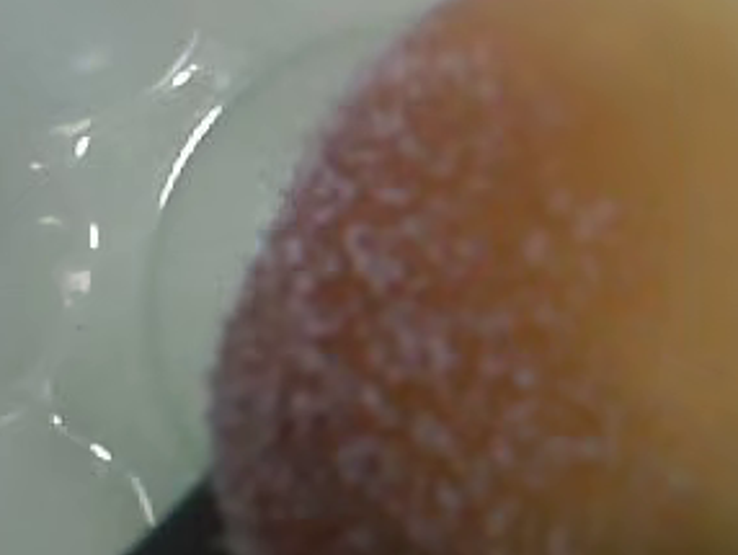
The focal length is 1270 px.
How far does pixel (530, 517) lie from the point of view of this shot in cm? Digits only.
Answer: 7.8
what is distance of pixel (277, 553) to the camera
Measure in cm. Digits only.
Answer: 8.6
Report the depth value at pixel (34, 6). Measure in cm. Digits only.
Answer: 21.1
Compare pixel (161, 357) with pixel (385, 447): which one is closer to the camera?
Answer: pixel (385, 447)
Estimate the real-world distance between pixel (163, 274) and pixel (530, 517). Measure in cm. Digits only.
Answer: 14.7
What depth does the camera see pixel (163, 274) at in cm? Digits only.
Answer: 21.7
